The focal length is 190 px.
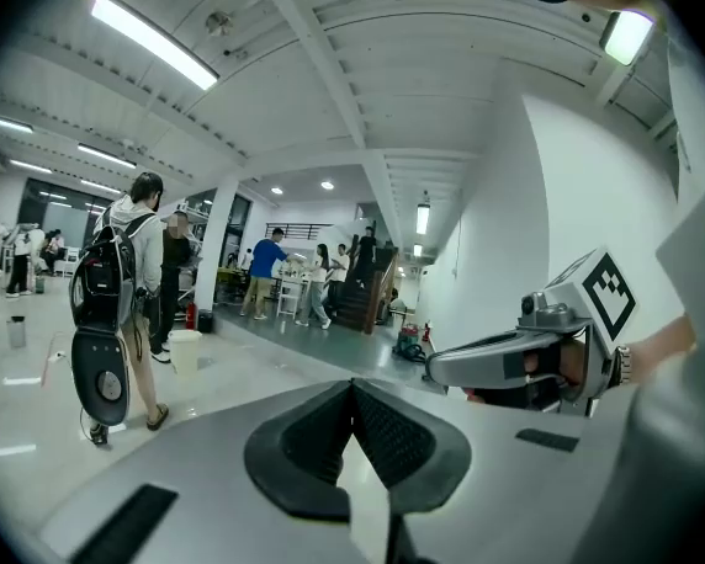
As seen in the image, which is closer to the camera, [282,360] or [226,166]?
[282,360]

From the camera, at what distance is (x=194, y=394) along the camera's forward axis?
111.8cm

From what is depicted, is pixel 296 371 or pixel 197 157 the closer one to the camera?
pixel 296 371

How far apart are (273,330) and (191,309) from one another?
4.641 ft

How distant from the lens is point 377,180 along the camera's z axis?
8.021ft

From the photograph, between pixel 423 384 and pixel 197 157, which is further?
pixel 197 157

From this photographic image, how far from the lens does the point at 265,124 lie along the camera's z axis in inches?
71.73

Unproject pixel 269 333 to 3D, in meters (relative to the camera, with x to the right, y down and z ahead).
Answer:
(-1.151, 0.704, 2.402)

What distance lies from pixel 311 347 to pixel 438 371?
7.576 feet

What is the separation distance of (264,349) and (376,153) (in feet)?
8.906

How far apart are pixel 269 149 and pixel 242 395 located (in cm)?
314.5

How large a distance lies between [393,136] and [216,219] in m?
2.907

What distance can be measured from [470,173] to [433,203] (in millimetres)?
1085

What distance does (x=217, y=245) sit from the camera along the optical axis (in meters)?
2.671

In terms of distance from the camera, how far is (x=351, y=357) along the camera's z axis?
7.057 ft

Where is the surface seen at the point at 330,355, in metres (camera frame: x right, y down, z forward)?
(-0.253, 0.865, 2.098)

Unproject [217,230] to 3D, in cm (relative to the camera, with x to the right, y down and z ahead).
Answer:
(-222.5, -86.6, 265.6)

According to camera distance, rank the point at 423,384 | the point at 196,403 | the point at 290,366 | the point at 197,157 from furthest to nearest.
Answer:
1. the point at 197,157
2. the point at 290,366
3. the point at 423,384
4. the point at 196,403

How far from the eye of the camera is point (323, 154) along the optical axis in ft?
6.723

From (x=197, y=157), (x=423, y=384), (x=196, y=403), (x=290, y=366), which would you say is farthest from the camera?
(x=197, y=157)

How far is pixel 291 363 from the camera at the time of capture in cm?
197.3

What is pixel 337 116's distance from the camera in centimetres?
167.3

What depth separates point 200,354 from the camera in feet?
5.839
